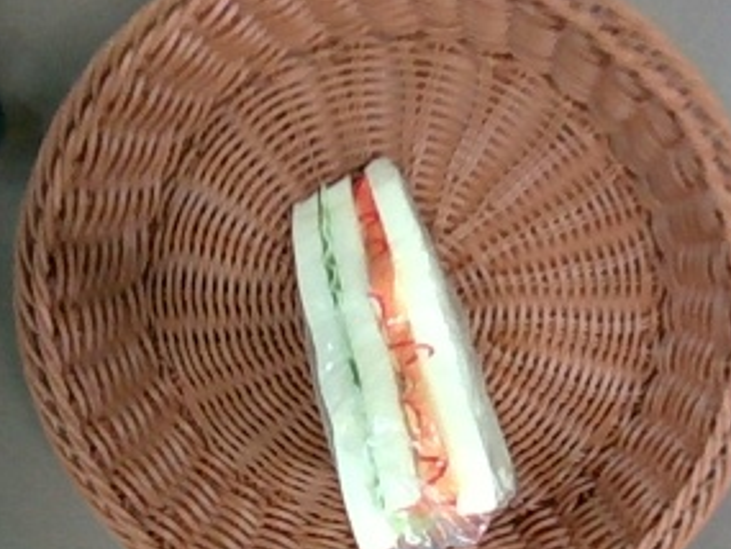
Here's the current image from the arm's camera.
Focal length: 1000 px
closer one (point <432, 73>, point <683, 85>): point <683, 85>
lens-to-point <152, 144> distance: 16.4 inches
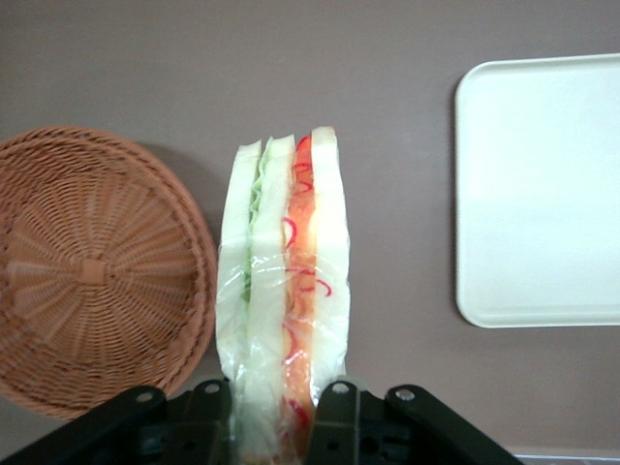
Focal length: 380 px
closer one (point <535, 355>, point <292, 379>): point <292, 379>
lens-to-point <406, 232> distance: 15.5 inches
